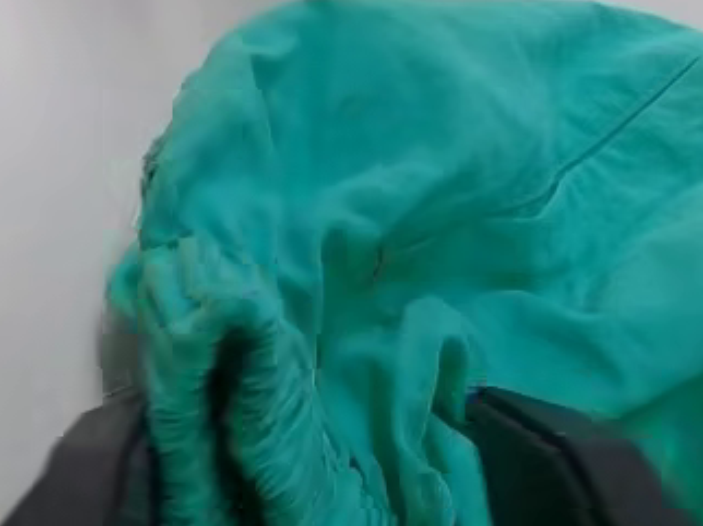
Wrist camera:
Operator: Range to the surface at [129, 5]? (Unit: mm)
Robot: 166 mm
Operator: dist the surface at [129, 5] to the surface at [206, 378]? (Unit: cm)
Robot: 10.5 cm
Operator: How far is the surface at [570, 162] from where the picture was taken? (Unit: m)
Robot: 0.178 m
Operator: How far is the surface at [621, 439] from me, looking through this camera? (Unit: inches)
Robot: 3.3 in
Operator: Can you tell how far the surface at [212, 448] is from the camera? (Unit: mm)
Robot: 88 mm
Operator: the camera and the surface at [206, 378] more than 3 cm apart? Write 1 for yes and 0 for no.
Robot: 1
